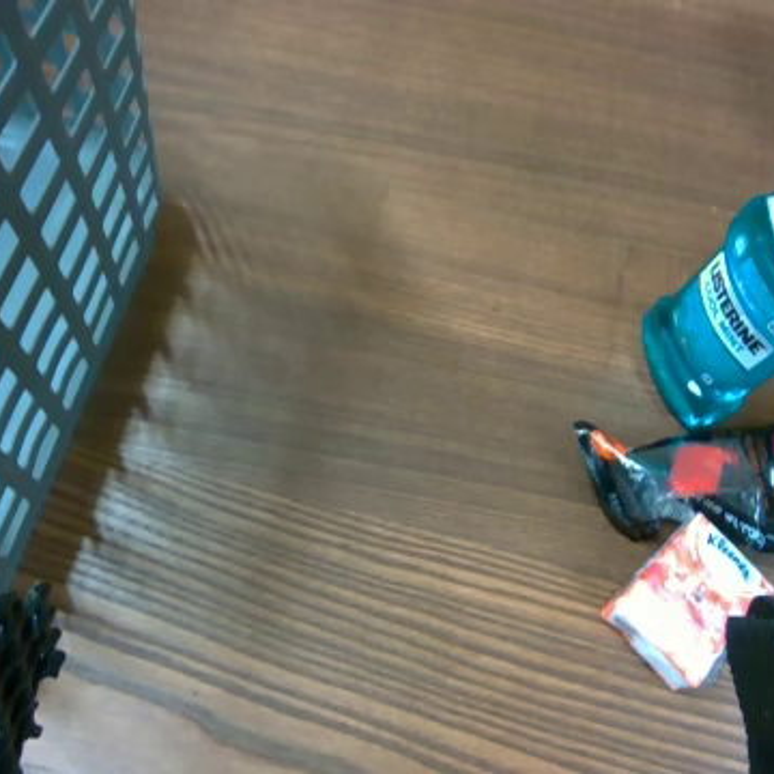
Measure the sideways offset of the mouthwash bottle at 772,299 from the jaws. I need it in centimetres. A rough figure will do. right by 17 cm
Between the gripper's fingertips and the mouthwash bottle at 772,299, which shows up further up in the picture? the mouthwash bottle at 772,299
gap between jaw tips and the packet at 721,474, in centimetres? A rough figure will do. 34 cm
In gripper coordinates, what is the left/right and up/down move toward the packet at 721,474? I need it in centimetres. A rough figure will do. right by 18 cm; down by 13 cm
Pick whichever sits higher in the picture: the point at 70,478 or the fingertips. the point at 70,478
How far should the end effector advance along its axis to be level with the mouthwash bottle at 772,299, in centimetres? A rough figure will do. 23 cm
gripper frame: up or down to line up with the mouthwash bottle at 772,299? down
